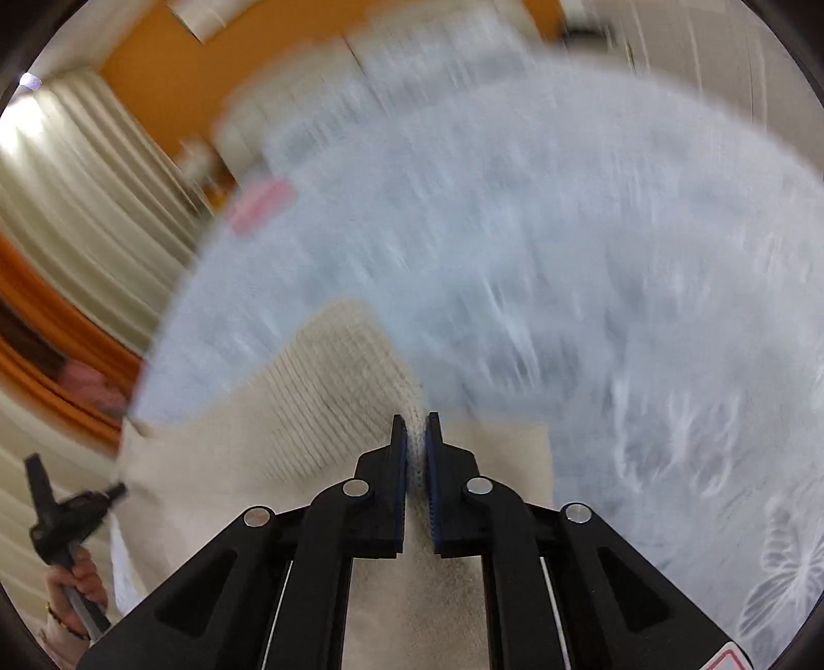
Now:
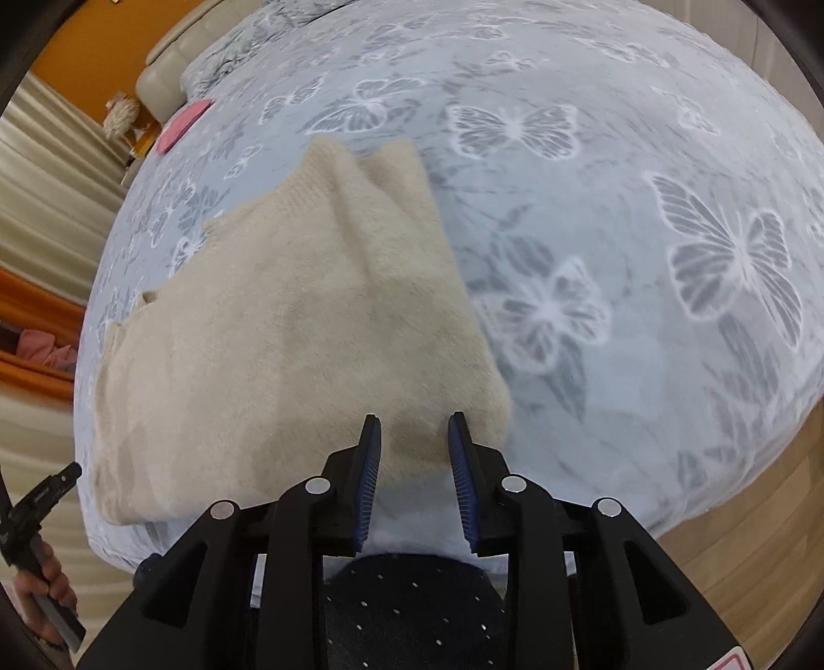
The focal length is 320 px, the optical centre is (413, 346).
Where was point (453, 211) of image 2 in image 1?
hidden
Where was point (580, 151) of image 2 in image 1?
[724, 474]
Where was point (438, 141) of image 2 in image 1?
[598, 442]
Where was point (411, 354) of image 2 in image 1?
out of view
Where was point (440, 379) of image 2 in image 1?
out of view
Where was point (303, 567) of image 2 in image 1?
on the gripper
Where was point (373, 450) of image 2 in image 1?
on the gripper
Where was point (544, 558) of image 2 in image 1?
on the gripper
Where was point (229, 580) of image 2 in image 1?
on the gripper
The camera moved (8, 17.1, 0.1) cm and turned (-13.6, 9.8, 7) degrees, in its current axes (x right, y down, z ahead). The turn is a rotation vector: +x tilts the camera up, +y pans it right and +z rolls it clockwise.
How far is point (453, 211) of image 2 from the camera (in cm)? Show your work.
Same point in image 1: hidden, so can't triangulate
Depth by eye ≈ 19.6 cm
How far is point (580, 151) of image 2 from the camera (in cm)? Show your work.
Same point in image 1: (724, 474)
Lens distortion: too large to triangulate
Depth by eye ≈ 17.9 cm
